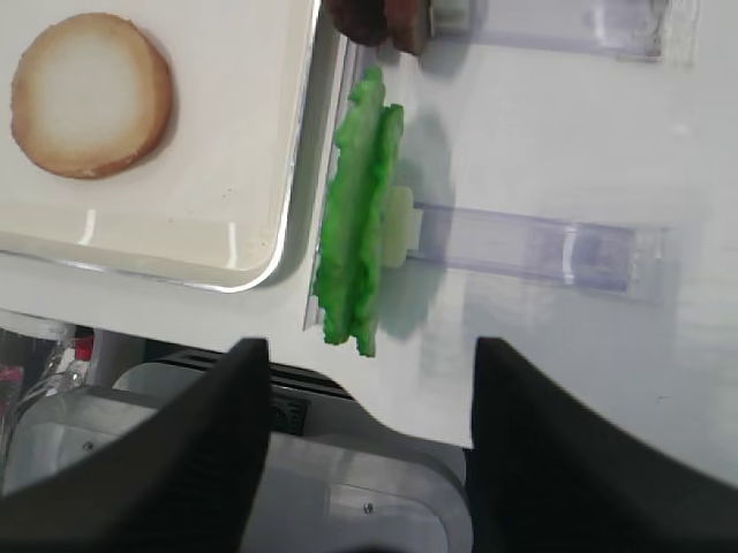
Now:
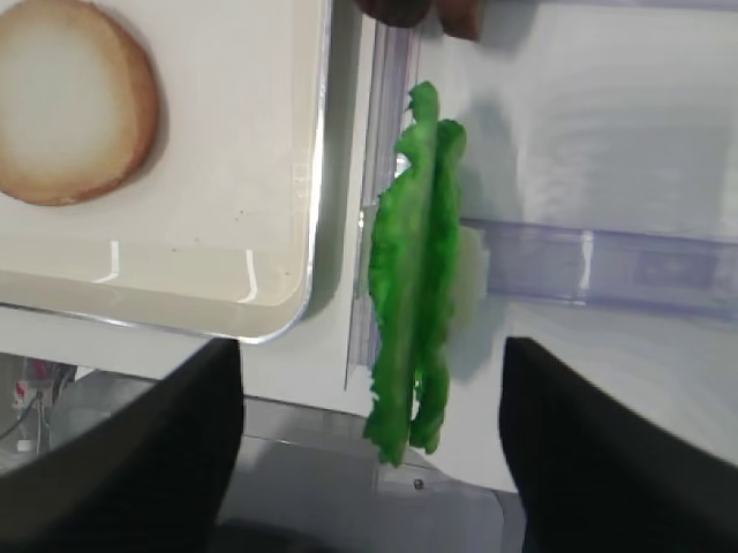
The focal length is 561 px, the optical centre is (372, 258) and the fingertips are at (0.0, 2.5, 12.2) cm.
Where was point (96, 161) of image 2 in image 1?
[116, 141]
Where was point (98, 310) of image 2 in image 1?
[96, 263]
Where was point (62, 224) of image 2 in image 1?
[79, 196]
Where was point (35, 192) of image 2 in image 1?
[62, 165]
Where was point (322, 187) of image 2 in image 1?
[295, 168]
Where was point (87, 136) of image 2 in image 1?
[112, 120]
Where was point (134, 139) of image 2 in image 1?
[150, 125]
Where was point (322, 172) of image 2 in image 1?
[296, 155]
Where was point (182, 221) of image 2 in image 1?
[180, 197]
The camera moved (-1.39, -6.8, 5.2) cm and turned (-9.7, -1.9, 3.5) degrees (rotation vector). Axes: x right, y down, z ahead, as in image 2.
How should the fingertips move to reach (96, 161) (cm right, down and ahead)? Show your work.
In image 1: (116, 141)
Lens distortion: small
Corrected for the turn = (116, 141) rotated by (9.7, 1.9, -3.5) degrees = (117, 56)
Parallax in y = 56 - 161 = -105 px
Pixels from centre = 56 - 258 = -202 px
Depth = (focal length × move down - pixels from centre × move ahead) / parallax = (561 × (-6.8) - (-202) × 5.2) / (-105) = (-3814.8 - (-1050.4)) / (-105) = -2764.4 / (-105) = 26.3 cm
Right of the camera = (x - centre x) × depth / focal length = (96 - 372) × 26.3 / 561 = -12.9 cm
Down from the camera = (y - centre y) × depth / focal length = (161 - 258) × 26.3 / 561 = -4.5 cm
From the fingertips = (right, down, depth) - fingertips = (-12.9, -4.5, 26.3) - (0.0, 2.5, 12.2) = (-12.9, -7.0, 14.1) cm
Would closing now pinch that exact spot? no
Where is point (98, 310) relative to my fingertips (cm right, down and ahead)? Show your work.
In image 1: (96, 263)
Lens distortion: small
Corrected for the turn = (96, 263) rotated by (9.7, 1.9, -3.5) degrees = (114, 184)
Parallax in y = 184 - 310 = -126 px
Pixels from centre = 184 - 258 = -74 px
Depth = (focal length × move down - pixels from centre × move ahead) / parallax = (561 × (-6.8) - (-74) × 5.2) / (-126) = (-3814.8 - (-384.8)) / (-126) = -3430 / (-126) = 27.2 cm
Right of the camera = (x - centre x) × depth / focal length = (98 - 372) × 27.2 / 561 = -13.3 cm
Down from the camera = (y - centre y) × depth / focal length = (310 - 258) × 27.2 / 561 = 2.5 cm
From the fingertips = (right, down, depth) - fingertips = (-13.3, 2.5, 27.2) - (0.0, 2.5, 12.2) = (-13.3, 0.0, 15.0) cm
Would closing now pinch that exact spot? no
